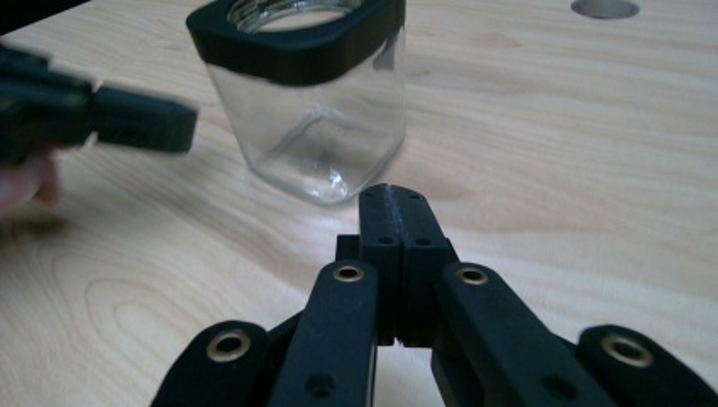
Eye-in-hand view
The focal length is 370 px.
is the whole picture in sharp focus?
no, it's a bit soft and grainy, and the dark thing on the left is blurry.
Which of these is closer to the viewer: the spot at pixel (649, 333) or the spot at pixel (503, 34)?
the spot at pixel (649, 333)
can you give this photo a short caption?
robot gripper near a clear container
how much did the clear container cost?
can't tell from the photo
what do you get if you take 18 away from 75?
75 minus 18 is 57.
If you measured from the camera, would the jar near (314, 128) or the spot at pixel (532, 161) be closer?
the spot at pixel (532, 161)
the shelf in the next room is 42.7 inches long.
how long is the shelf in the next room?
42.7 inches
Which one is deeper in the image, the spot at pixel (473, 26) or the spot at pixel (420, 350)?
the spot at pixel (473, 26)
